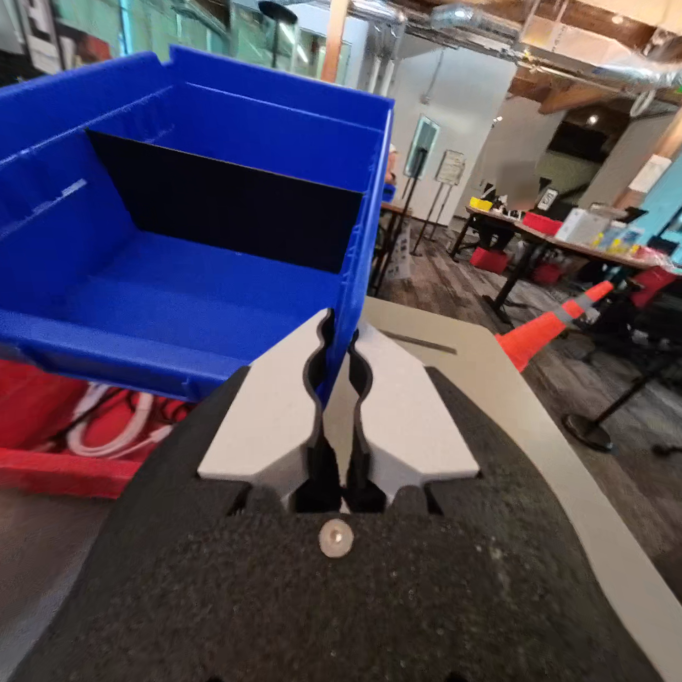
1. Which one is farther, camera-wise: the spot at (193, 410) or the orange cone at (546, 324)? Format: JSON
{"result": "orange cone at (546, 324)"}
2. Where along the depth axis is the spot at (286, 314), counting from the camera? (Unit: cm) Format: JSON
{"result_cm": 22.3}
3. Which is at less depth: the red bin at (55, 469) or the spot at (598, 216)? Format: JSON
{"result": "red bin at (55, 469)"}
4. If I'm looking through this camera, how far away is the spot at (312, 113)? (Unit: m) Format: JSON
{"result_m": 0.275}
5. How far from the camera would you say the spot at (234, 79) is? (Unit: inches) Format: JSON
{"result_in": 10.5}
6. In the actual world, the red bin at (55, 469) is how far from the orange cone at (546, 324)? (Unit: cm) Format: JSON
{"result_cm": 213.3}
